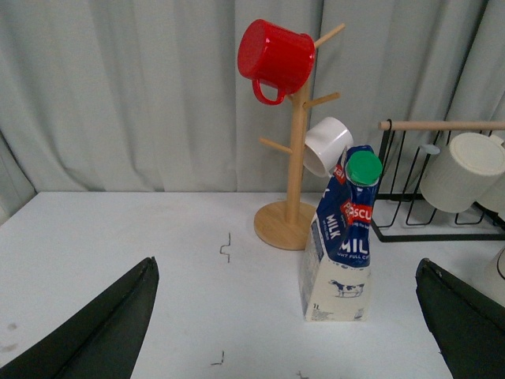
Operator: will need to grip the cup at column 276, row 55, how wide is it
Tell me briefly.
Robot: Best guess: 0.087 meters.
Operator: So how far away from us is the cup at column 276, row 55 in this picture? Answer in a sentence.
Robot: The camera is 0.345 meters from the cup at column 276, row 55.
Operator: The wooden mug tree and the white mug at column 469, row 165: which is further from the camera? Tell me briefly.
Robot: The wooden mug tree, I'd say.
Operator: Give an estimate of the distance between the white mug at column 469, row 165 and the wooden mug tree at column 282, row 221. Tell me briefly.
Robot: approx 0.274 meters
